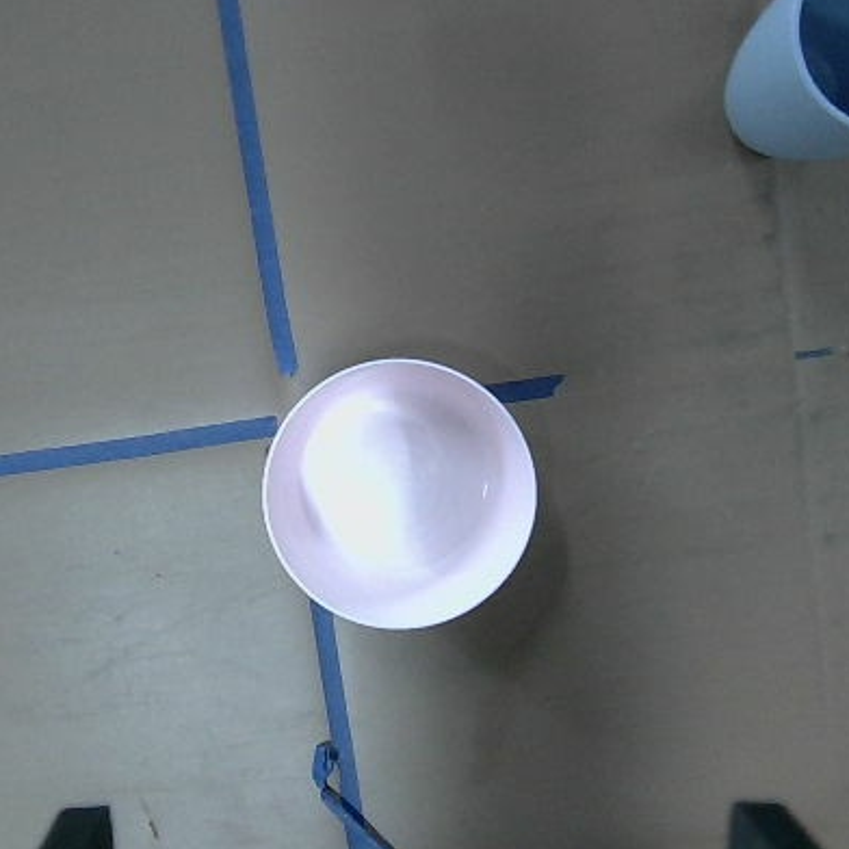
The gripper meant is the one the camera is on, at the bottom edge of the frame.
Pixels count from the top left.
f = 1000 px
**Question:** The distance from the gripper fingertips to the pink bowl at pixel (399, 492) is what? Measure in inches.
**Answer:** 12.6

